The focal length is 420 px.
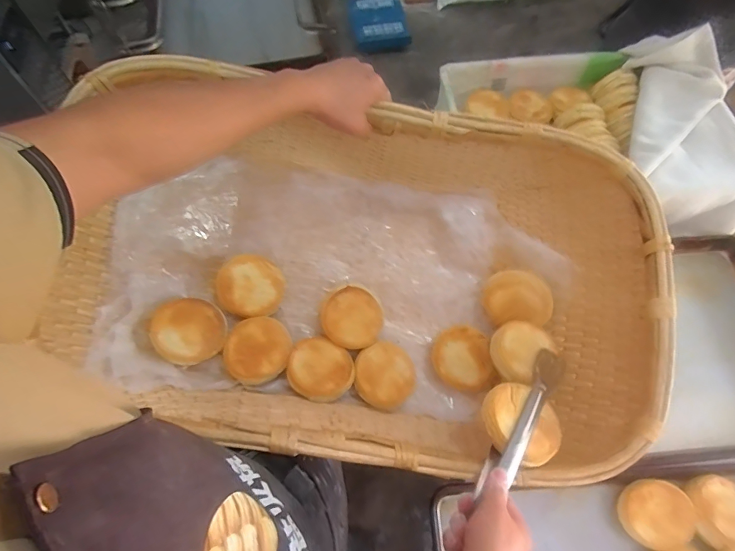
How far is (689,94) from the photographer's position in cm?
89.9

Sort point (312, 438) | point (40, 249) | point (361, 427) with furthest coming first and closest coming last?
1. point (361, 427)
2. point (312, 438)
3. point (40, 249)

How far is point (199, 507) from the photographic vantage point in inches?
11.59

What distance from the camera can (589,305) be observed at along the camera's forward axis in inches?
25.19

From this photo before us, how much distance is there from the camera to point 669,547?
0.634m

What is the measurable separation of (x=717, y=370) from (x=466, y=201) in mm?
582

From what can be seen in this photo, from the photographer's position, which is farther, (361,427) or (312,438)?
(361,427)

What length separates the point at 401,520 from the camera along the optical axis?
137.8 centimetres

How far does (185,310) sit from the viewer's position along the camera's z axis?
1.972 ft

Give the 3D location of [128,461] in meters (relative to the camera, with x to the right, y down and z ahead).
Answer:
(-0.151, 0.118, 0.263)

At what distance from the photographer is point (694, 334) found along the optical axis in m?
0.812

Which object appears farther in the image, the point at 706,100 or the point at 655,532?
the point at 706,100

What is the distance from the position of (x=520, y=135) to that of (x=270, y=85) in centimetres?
34.6

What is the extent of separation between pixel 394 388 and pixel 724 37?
1172 millimetres

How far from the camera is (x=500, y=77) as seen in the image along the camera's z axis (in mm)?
987

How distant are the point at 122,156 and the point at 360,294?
372mm

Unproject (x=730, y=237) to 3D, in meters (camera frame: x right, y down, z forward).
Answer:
(0.738, -0.077, 0.844)

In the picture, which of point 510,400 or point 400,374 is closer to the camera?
point 510,400

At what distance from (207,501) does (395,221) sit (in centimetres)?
52.8

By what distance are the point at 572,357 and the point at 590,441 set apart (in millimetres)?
124

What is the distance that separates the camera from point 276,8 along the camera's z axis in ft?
4.595

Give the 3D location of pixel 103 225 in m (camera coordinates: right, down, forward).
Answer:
(-0.362, -0.069, 0.569)

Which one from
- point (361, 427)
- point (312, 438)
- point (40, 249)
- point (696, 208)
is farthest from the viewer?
point (696, 208)
